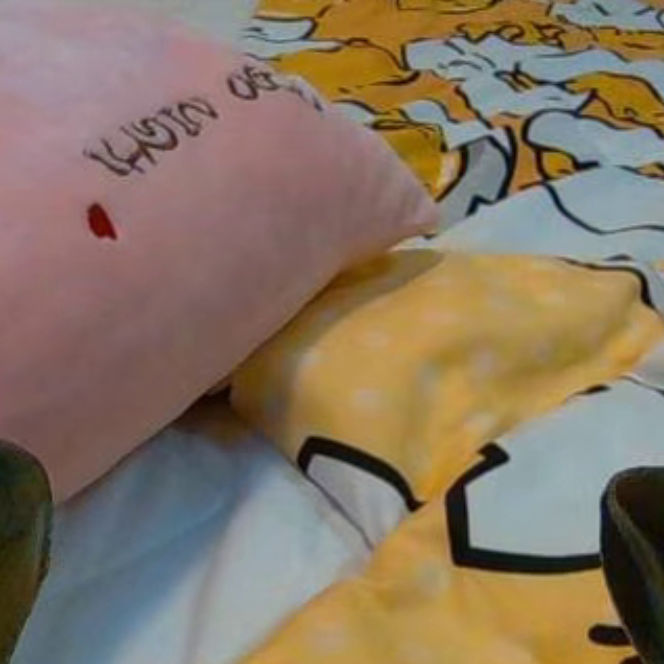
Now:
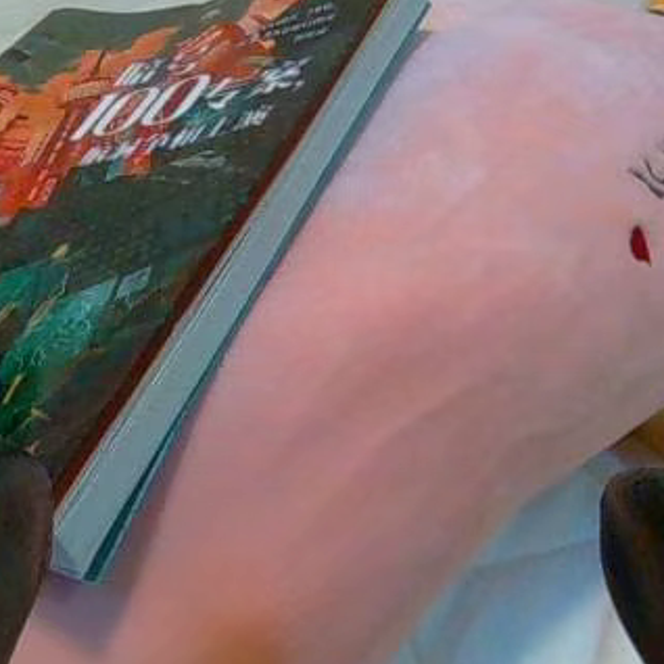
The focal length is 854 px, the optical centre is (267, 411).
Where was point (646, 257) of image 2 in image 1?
[110, 233]
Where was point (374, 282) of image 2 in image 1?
out of view
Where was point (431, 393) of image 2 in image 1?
out of view
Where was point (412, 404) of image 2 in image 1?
out of view
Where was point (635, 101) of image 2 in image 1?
[106, 86]
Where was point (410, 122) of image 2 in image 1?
out of view
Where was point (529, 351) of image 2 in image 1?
out of view
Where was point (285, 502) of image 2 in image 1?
out of view
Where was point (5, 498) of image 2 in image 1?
on the gripper
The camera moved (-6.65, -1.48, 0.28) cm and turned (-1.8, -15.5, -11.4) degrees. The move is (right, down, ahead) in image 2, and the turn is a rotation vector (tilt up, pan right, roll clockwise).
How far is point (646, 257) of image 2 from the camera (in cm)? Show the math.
Match in image 1: (110, 233)
Lens distortion: small
Without the rotation = (110, 233) rotated by (1.8, 15.5, 11.4) degrees = (382, 202)
Disparity in x = 382 - 646 = -264 px
Pixels from centre = 382 - 267 = 115 px
Depth = (focal length * move right - pixels from centre * move ahead) / disparity = (854 * (-6.65) - 115 * 0.28) / (-264) = (-5679.1 - 32.2) / (-264) = -5711.3 / (-264) = 21.6 cm
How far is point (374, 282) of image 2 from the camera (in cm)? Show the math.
Match in image 1: out of view, so can't triangulate
Depth ≈ 18.4 cm
